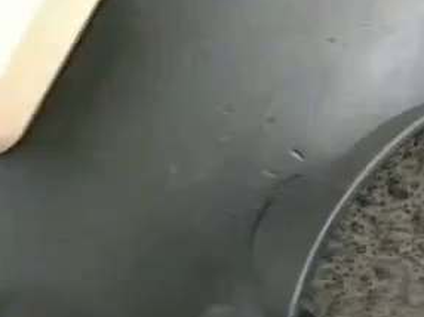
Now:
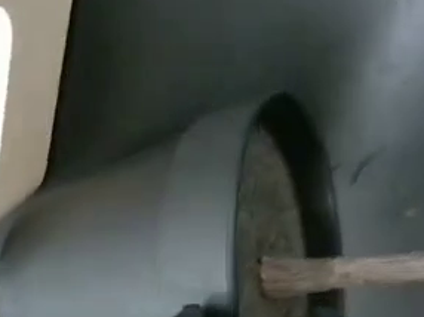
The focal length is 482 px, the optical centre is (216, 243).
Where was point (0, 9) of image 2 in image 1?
out of view
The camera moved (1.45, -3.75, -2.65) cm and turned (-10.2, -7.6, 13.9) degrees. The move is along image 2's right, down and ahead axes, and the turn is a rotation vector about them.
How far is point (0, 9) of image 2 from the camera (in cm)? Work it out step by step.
Match in image 1: out of view, so can't triangulate
Estimated depth ≈ 14.9 cm
